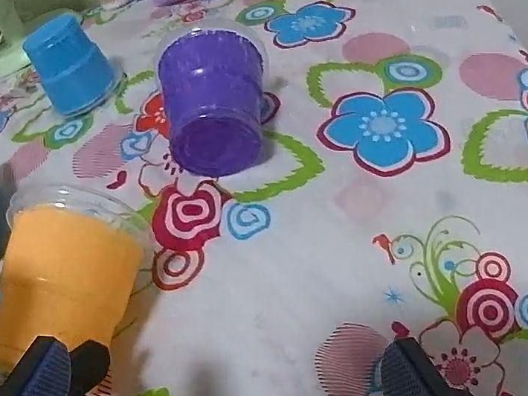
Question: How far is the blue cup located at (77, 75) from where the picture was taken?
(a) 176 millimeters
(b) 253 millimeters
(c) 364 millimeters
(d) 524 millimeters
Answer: c

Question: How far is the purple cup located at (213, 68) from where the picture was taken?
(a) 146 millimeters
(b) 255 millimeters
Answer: b

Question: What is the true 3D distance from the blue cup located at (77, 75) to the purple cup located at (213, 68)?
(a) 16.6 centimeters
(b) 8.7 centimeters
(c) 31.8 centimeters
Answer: a

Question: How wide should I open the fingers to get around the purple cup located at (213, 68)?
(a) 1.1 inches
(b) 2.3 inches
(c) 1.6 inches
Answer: b

